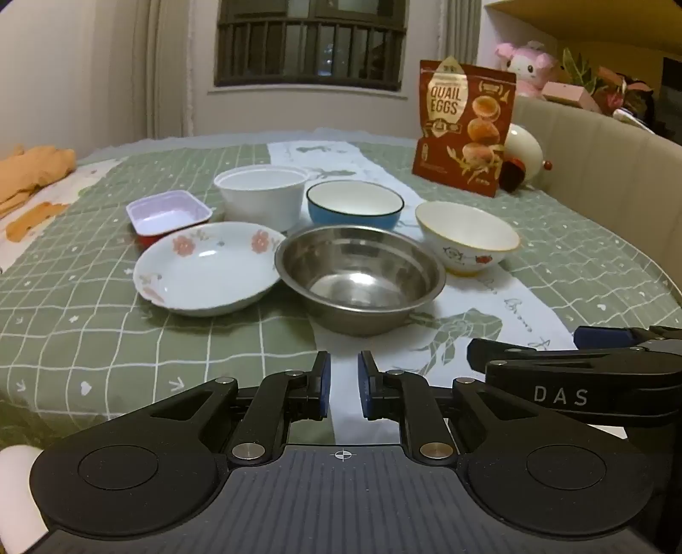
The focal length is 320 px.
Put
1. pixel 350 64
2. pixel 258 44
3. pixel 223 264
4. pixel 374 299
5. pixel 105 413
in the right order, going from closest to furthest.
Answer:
pixel 105 413 → pixel 374 299 → pixel 223 264 → pixel 258 44 → pixel 350 64

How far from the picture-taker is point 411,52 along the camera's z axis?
6.262ft

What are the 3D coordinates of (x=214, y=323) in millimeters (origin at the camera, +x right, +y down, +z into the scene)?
(-126, 41, 296)

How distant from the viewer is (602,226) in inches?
26.69

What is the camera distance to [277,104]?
2.044 m

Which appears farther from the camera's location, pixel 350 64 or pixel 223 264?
pixel 350 64

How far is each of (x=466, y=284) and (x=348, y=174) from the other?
496 millimetres

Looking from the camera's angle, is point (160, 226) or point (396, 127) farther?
point (396, 127)

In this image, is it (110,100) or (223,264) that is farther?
(110,100)

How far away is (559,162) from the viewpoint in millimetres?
815

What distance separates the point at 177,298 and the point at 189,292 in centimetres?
1.7

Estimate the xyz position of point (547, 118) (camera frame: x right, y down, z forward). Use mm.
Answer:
(718, -573, 834)

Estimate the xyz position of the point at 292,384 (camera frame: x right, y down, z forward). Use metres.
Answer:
(-0.015, 0.031, 0.093)

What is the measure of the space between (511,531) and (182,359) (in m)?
0.280

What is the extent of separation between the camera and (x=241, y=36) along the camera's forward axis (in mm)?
1749

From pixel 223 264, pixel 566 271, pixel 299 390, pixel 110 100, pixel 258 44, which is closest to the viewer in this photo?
pixel 299 390

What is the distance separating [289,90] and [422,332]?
7.455 ft

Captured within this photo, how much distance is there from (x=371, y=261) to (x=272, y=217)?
0.159 m

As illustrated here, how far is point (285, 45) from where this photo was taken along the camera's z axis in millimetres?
1854

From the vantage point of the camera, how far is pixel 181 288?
0.340 meters

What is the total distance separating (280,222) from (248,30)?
7.419 ft

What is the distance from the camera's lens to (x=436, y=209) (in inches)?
18.06

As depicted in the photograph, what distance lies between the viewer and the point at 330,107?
2.114 m
